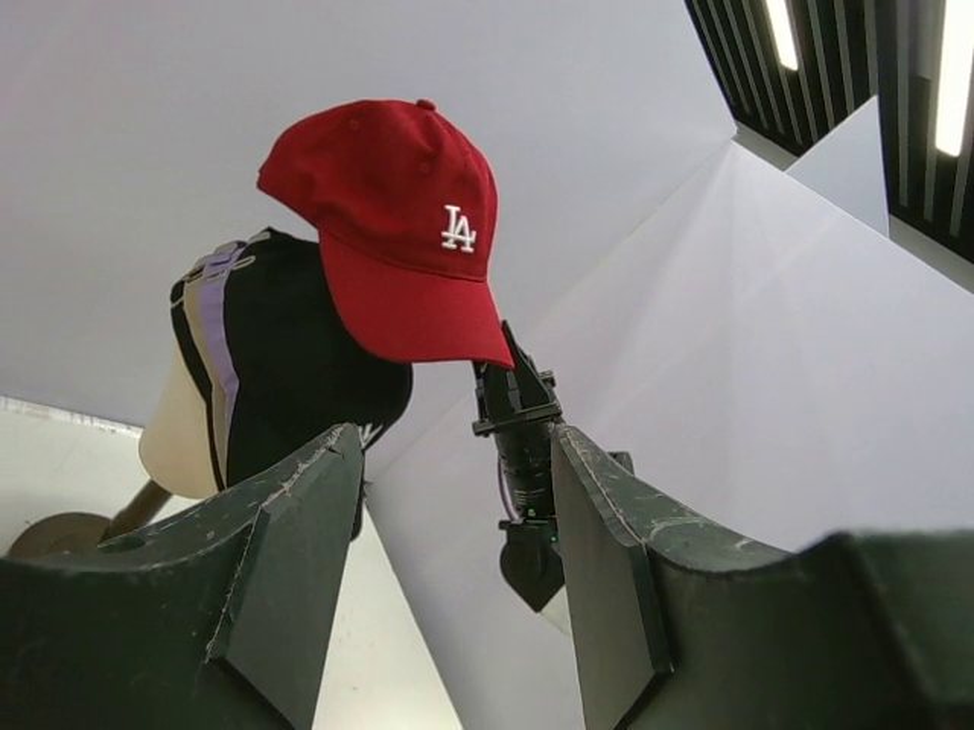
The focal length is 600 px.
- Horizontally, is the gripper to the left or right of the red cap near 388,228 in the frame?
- right
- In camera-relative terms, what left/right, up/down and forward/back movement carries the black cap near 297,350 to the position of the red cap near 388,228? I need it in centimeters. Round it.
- right 8 centimeters, up 8 centimeters and back 4 centimeters
